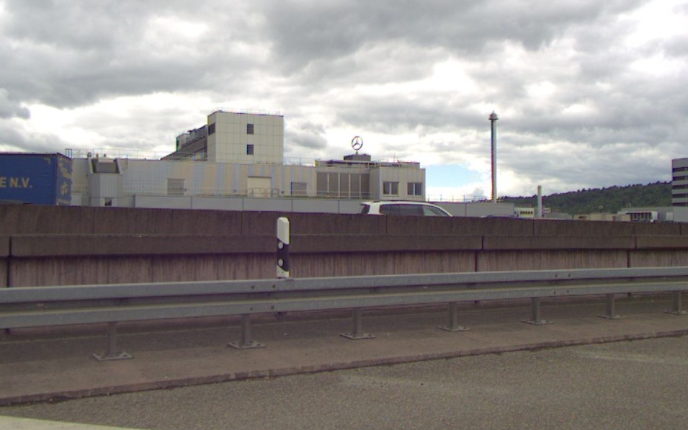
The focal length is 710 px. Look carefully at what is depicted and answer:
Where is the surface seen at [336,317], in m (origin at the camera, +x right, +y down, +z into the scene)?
(-0.12, 1.17, 8.49)

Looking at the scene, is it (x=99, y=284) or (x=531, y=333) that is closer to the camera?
(x=99, y=284)

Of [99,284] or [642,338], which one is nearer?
[99,284]

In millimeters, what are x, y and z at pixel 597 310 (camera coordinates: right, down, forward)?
(3293, 1207, 9724)

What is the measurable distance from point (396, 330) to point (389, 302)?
0.54 m

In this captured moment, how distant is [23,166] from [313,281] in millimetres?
30105

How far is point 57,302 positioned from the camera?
219 inches

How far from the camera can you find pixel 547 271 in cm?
859

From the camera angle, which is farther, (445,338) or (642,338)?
(642,338)

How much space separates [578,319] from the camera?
9089 millimetres

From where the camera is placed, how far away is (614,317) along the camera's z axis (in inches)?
365

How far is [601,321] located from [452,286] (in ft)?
7.85

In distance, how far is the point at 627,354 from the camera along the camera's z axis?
24.5 ft

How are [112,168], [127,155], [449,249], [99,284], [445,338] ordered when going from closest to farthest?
[99,284] < [445,338] < [449,249] < [112,168] < [127,155]

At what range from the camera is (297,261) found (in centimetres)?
829

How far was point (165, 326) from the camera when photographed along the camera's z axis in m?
7.33

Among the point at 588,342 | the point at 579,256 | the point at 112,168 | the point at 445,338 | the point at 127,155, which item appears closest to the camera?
the point at 445,338

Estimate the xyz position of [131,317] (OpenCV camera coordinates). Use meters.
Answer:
(-1.81, 0.84, 5.89)

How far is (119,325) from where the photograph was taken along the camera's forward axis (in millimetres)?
7063

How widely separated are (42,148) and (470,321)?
29374 millimetres

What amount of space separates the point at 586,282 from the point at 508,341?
6.19ft

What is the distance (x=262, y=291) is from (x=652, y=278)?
18.6ft

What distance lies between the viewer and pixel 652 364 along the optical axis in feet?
23.1
